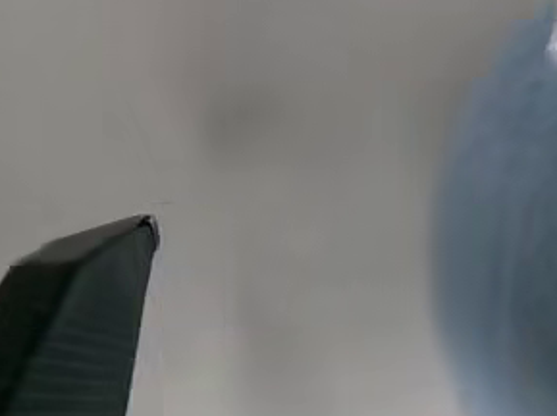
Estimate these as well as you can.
* **closer to camera (pixel <280, 280> vs pixel <511, 201>):** Pixel <511, 201>.
* **Euclidean pixel <542, 208>–pixel <118, 268>:** 2.1 inches.
* **pixel <542, 208> range from camera:** 3.8 inches.
